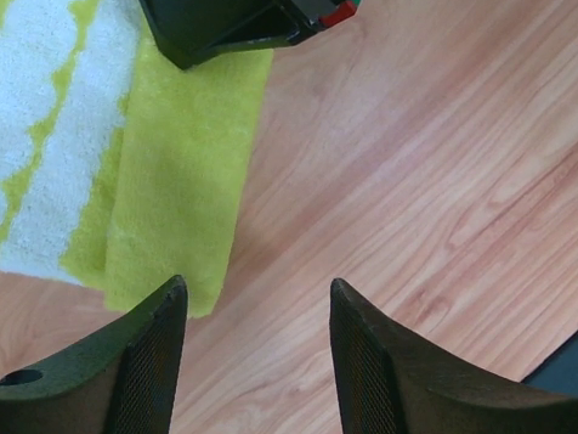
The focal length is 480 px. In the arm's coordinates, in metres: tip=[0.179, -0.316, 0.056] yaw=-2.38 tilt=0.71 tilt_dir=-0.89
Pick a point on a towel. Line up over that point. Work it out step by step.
Towel: pixel (38, 145)
Going straight down, the gripper lands at: (251, 262)
Gap right in the picture ≈ -0.075 m
Gap up in the picture ≈ 0.047 m
Picture right, in the arm's axes = (cos(yaw), sin(yaw)) = (cos(-2.38), sin(-2.38)) = (-0.724, -0.690)
Picture up, in the arm's axes = (-sin(yaw), cos(yaw)) = (0.690, -0.724)
Move = gap right · picture right + gap up · picture up = -0.075 · (-0.724, -0.690) + 0.047 · (0.690, -0.724) = (0.087, 0.018) m
Target = tip + move = (0.179, -0.316) + (0.087, 0.018) = (0.266, -0.298) m
Length of the move = √(0.087² + 0.018²) = 0.089 m
Lined up already (within 0.02 m)? 0.089 ≥ 0.02, so no
